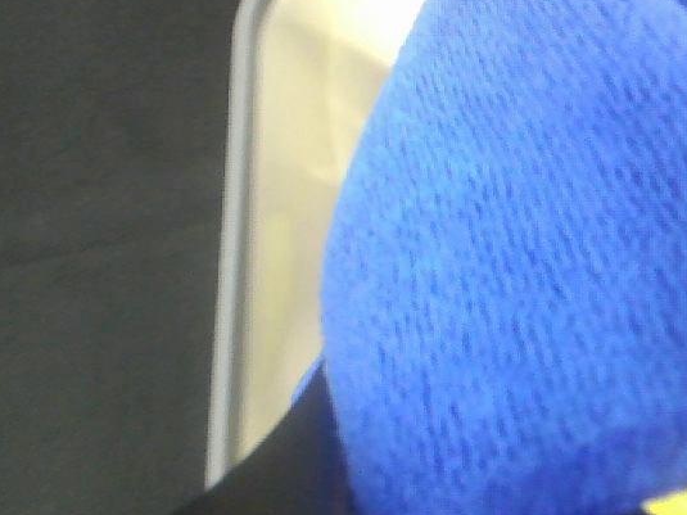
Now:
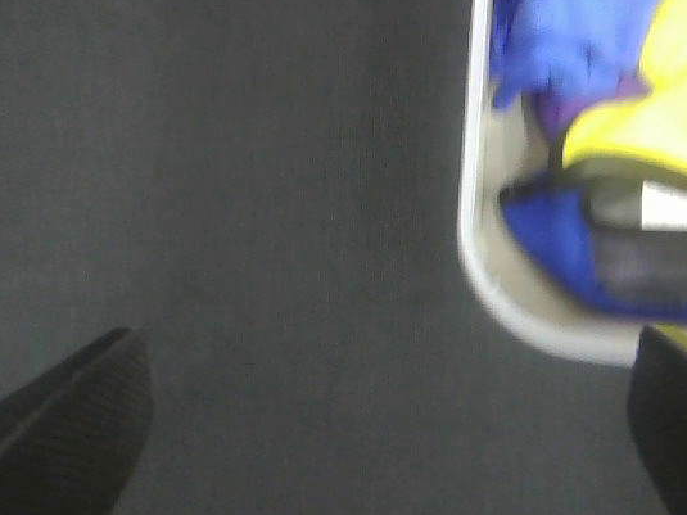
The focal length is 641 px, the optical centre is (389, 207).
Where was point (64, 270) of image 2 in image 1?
out of view
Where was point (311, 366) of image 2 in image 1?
out of view
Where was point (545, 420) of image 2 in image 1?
out of view
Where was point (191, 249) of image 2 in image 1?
out of view
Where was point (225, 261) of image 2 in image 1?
out of view
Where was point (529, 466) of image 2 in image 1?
out of view
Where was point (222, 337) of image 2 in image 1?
out of view
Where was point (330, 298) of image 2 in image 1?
out of view
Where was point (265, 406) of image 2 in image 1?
out of view
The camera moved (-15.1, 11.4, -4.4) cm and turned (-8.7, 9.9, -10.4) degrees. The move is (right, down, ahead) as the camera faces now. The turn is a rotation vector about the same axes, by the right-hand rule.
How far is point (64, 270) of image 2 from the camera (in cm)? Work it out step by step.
Same point in image 1: out of view, so can't triangulate
Depth ~ 47.6 cm
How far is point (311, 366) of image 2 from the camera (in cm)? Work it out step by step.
Same point in image 1: out of view, so can't triangulate
Depth ~ 44.1 cm
